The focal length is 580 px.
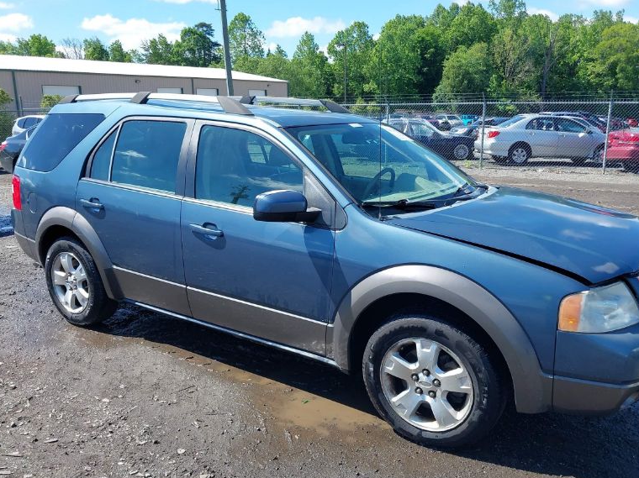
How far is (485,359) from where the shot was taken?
2.88 m

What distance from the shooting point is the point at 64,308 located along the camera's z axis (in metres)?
4.97

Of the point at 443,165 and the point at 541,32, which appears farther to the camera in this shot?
the point at 541,32

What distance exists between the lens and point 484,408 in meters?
2.92

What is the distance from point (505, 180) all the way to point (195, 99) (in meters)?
11.4

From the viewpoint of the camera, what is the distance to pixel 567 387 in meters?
2.72

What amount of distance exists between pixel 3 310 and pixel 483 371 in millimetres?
4580

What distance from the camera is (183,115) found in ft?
13.7

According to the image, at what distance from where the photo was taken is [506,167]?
17.1 metres

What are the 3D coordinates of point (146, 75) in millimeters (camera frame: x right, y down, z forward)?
(-13884, -13185, 47078)

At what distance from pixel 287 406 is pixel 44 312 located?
2.91 meters

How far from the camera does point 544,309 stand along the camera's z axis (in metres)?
2.70

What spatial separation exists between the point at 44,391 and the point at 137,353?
2.42ft

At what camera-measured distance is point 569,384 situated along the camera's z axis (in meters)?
2.71

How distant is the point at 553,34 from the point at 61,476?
267ft

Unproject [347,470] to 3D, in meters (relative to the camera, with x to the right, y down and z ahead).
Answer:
(0.15, 1.20, 3.01)

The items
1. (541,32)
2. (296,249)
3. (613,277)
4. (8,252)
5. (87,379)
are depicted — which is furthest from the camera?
(541,32)

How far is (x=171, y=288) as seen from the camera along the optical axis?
4116 millimetres

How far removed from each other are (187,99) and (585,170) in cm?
1442

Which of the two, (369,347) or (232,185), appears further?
(232,185)

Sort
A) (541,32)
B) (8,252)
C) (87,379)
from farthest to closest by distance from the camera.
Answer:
(541,32)
(8,252)
(87,379)

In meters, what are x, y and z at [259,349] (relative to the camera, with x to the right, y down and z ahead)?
(-0.47, 0.86, 4.54)
